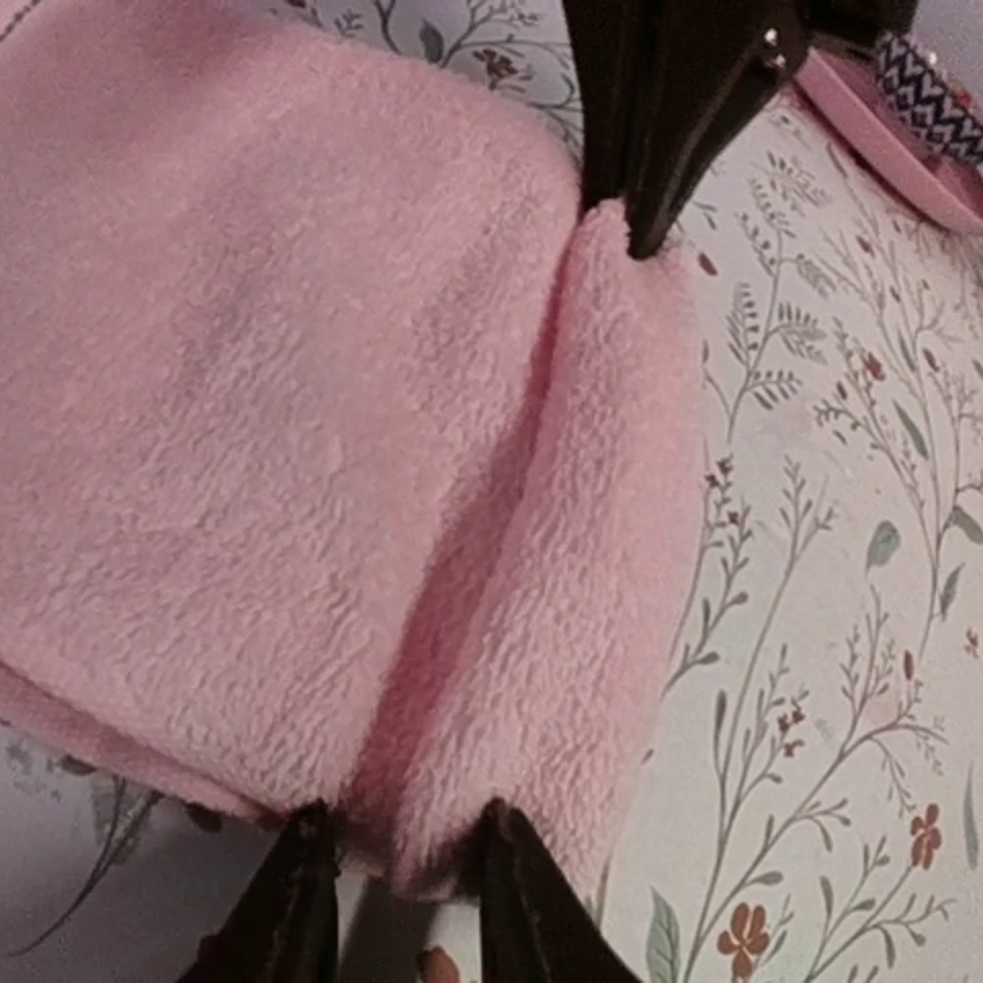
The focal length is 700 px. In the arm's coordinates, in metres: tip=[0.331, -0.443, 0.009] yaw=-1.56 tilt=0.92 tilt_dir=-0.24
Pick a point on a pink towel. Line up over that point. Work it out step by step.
Pink towel: at (222, 404)
Spot straight below the gripper: (408, 835)
Offset right in the image: about -0.032 m
Offset up in the image: about 0.061 m
Image right, in the arm's axes = (cos(yaw), sin(yaw)) = (cos(-1.56), sin(-1.56)) = (0.011, -1.000)
Image up, in the arm's axes = (-sin(yaw), cos(yaw)) = (1.000, 0.011)
Move = offset right * image right + offset up * image up = -0.032 * (0.011, -1.000) + 0.061 * (1.000, 0.011) = (0.061, 0.033) m
New position = tip + move = (0.331, -0.443) + (0.061, 0.033) = (0.392, -0.410) m
Length of the move = sqrt(0.061^2 + 0.033^2) = 0.069 m
Lined up before the move (within 0.02 m)? 0.069 >= 0.02, so no
